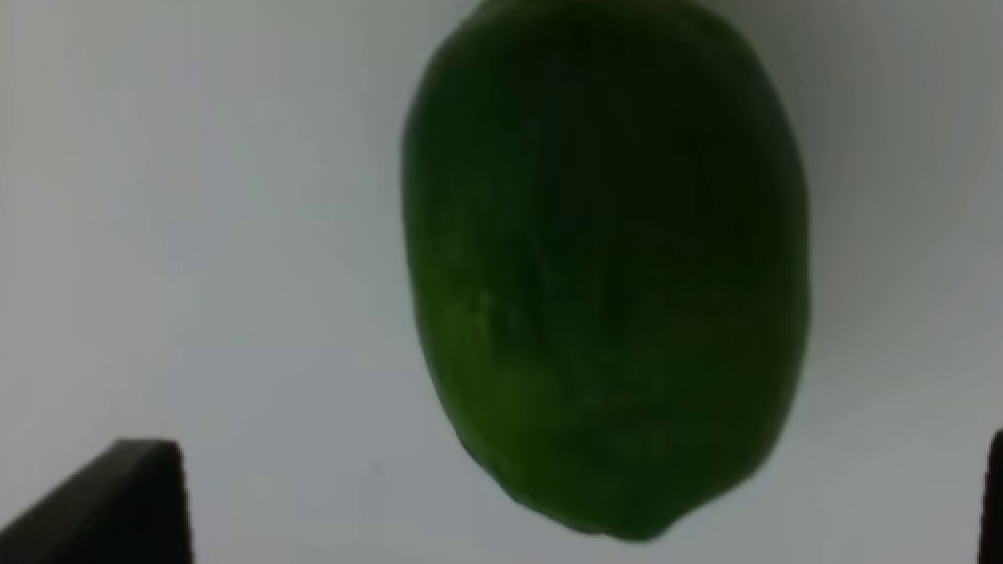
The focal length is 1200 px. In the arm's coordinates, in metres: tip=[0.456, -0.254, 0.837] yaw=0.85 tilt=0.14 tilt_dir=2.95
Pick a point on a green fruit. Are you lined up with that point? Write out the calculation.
Green fruit: at (608, 221)
Going straight down, the gripper lands at: (600, 326)
Offset right in the image ≈ 0.001 m
Offset up in the image ≈ 0.014 m
Image right, in the arm's axes = (cos(yaw), sin(yaw)) = (cos(0.85), sin(0.85)) = (0.660, 0.751)
Image up, in the arm's axes = (-sin(yaw), cos(yaw)) = (-0.751, 0.660)
Move = offset right * image right + offset up * image up = 0.001 * (0.660, 0.751) + 0.014 * (-0.751, 0.660) = (-0.010, 0.010) m
New position = tip + move = (0.456, -0.254) + (-0.010, 0.010) = (0.446, -0.244) m
Distance to move = sqrt((-0.010)^2 + 0.010^2) = 0.014 m
Lined up (within 0.02 m)? 0.014 < 0.02, so yes
